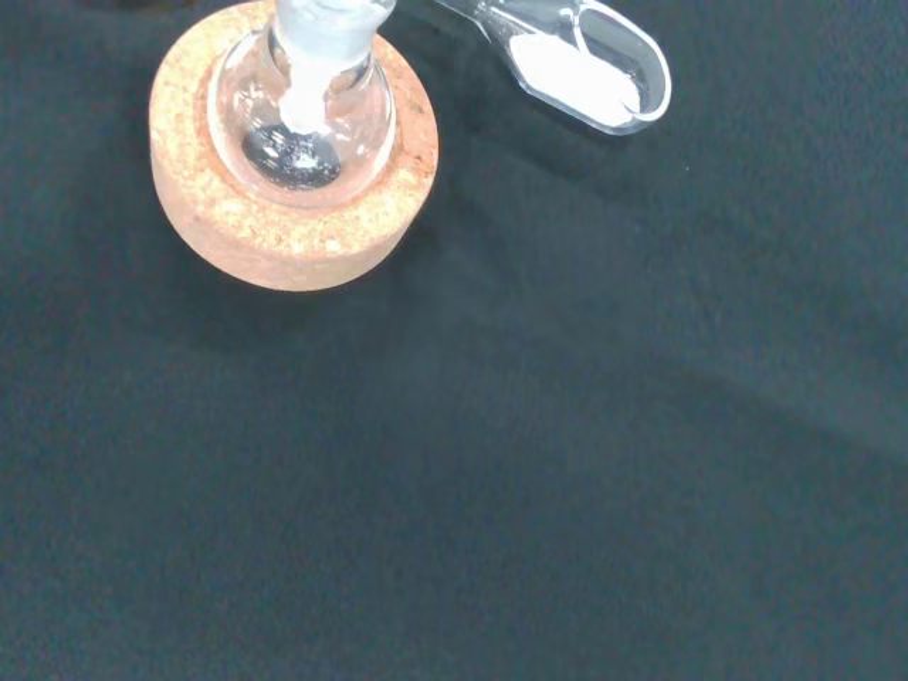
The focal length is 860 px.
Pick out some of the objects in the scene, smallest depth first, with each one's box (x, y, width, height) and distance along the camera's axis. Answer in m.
clear glass flask: [209, 0, 187, 209]; 0.215 m
round cork ring: [149, 1, 289, 290]; 0.227 m
white powder: [509, 34, 131, 92]; 0.296 m
clear plastic scoop: [436, 0, 235, 135]; 0.298 m

